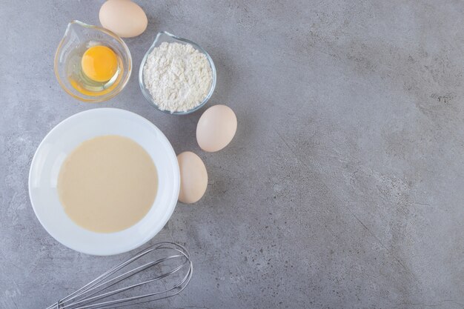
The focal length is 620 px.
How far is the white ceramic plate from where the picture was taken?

69.6 cm

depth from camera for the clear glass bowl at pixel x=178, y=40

71.7 cm

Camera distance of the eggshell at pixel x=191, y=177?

69.9 cm

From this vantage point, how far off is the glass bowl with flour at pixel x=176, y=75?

70.5 cm

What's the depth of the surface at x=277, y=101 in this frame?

74.3 cm

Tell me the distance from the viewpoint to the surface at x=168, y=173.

69.7 cm

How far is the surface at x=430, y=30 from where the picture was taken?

75.6 cm

